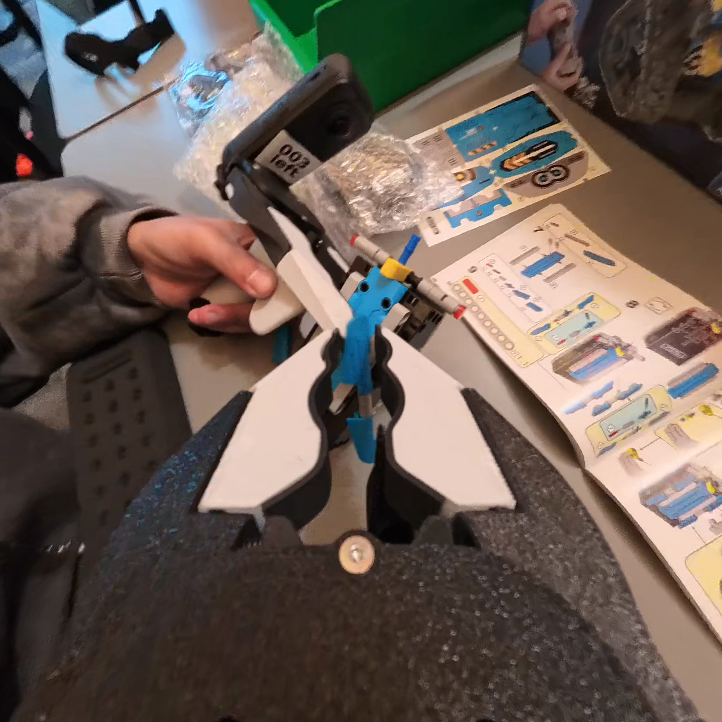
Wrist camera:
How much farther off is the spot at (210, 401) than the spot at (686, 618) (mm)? Looks like 94 millimeters.
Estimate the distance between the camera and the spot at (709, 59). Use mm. Close to 200 millimeters.
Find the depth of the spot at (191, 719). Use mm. Its depth is about 36 millimeters.
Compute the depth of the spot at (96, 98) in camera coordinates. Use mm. Depth: 438 millimeters.
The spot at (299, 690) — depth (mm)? Around 38 millimeters.
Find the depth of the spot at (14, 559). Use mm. I'd say 225 millimeters.
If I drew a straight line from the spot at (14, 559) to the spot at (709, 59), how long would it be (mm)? Just about 598 millimeters.
